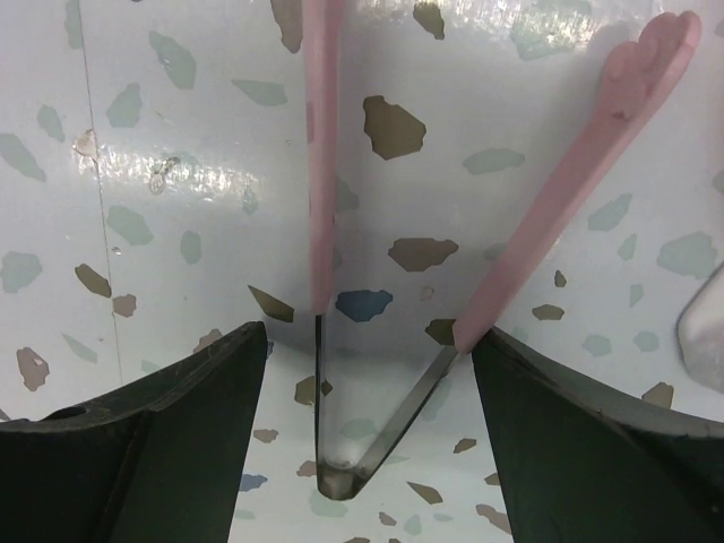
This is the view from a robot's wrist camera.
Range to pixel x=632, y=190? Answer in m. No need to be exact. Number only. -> 0.13
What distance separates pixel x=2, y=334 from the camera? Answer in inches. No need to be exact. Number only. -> 6
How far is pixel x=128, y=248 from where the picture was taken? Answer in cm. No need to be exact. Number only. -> 14
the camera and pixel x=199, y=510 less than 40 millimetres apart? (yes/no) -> No
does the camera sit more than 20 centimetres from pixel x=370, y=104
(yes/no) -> No
